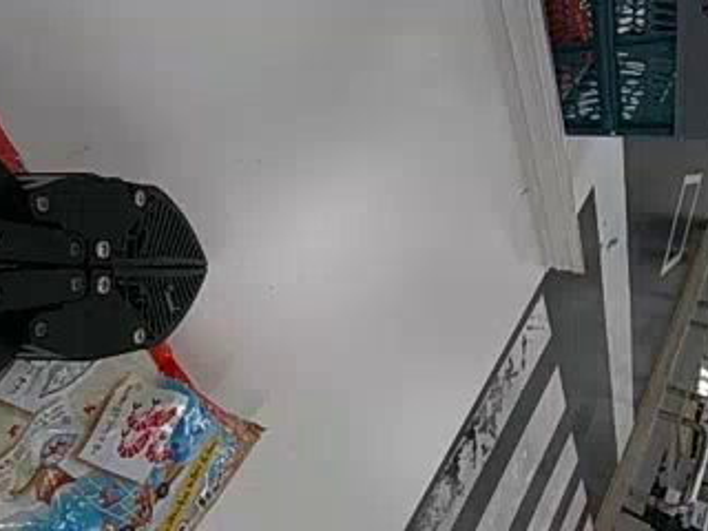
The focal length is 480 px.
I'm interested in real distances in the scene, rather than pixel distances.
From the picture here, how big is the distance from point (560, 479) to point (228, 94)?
433.8cm

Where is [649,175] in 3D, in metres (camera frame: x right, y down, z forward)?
(2.447, -0.745, 3.983)

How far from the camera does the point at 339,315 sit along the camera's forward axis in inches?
13.11

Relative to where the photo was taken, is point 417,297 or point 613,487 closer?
point 417,297

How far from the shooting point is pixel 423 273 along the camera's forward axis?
402 millimetres

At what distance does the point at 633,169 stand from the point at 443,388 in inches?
150.65

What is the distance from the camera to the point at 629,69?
0.423 metres

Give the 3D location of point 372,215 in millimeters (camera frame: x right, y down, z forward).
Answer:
(13, -35, 341)

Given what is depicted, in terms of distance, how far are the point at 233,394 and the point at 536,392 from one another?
302.2 centimetres

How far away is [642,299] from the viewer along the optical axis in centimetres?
474.3

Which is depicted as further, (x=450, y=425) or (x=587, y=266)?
(x=587, y=266)

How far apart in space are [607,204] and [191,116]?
3.559 metres

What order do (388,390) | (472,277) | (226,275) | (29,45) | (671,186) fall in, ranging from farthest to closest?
(671,186) → (472,277) → (388,390) → (226,275) → (29,45)

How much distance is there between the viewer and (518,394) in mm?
2754

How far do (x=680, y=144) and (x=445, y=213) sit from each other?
5.366m

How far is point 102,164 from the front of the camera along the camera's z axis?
20.2cm

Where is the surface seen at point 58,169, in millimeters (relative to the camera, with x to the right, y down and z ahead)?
(-119, -39, 190)

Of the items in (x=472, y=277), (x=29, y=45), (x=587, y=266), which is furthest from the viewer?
(x=587, y=266)

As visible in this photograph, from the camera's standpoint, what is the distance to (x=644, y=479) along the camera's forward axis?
6334 mm

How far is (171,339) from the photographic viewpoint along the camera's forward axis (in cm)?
24.2

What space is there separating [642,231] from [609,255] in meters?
0.913

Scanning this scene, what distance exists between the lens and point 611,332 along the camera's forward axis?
408.5 cm

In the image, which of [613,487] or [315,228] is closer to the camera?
[315,228]
